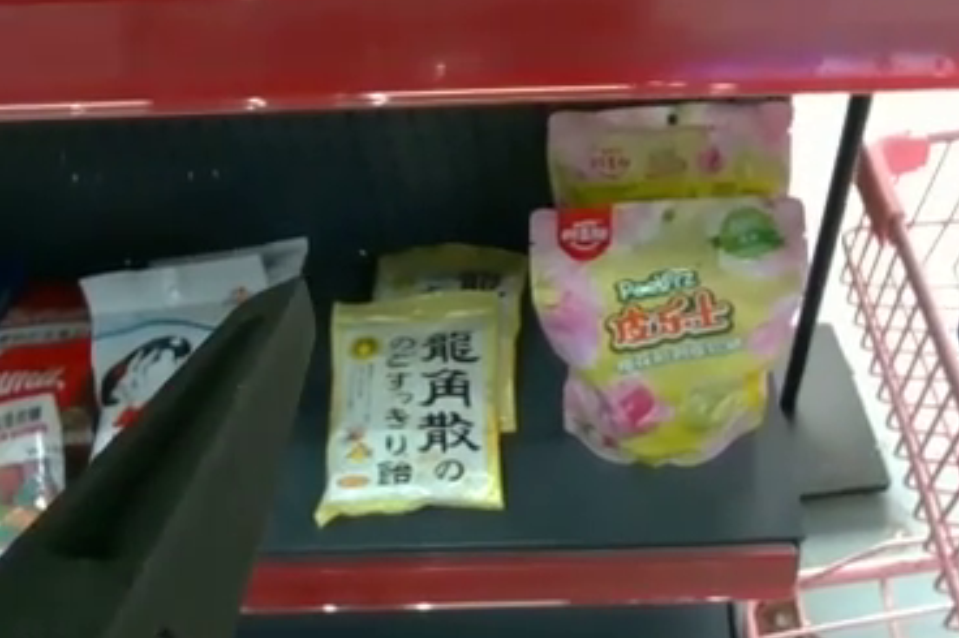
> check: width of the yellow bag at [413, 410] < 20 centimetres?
yes
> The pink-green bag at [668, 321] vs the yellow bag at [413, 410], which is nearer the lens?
pink-green bag
